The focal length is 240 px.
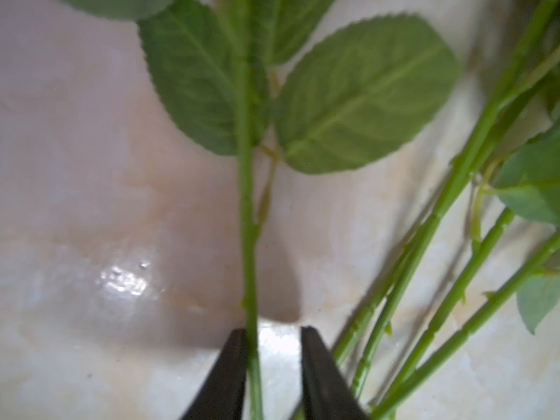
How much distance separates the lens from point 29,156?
67mm

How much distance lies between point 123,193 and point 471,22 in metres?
0.142

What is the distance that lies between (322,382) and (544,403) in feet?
0.724

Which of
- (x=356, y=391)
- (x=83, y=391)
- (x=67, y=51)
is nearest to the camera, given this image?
(x=67, y=51)

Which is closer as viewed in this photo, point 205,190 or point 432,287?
point 205,190

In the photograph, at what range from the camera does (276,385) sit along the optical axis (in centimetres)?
10.9

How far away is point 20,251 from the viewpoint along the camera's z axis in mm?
71

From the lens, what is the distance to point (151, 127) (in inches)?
2.90

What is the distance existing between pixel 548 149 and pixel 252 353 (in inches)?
5.10

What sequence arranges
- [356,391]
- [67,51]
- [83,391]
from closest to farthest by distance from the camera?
[67,51] → [83,391] → [356,391]

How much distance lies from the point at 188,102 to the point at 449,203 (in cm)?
11.3

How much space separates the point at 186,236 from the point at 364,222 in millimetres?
72

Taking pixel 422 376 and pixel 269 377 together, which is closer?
pixel 269 377

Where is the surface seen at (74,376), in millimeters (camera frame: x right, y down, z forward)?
(-75, 57, 84)

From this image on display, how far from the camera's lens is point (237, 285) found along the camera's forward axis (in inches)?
3.66

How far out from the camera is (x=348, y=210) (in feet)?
0.325

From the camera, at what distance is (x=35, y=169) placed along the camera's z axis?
68mm

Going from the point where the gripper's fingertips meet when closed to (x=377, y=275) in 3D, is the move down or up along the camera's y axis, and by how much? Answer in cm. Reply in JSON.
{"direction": "up", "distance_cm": 2.1}

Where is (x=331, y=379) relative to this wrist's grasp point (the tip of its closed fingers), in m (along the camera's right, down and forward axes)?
(0.018, -0.004, -0.028)

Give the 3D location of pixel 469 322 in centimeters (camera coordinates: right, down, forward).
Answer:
(10.4, 5.8, 13.4)

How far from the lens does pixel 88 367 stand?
0.085 m

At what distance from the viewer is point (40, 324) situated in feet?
0.254

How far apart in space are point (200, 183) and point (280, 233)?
0.035 meters

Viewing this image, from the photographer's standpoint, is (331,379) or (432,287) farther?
(432,287)

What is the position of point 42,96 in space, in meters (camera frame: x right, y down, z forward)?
(-0.068, -0.030, 0.065)

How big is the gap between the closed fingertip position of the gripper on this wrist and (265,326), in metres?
0.007

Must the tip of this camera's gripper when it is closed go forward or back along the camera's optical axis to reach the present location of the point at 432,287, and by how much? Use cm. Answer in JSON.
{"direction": "forward", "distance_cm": 2.5}
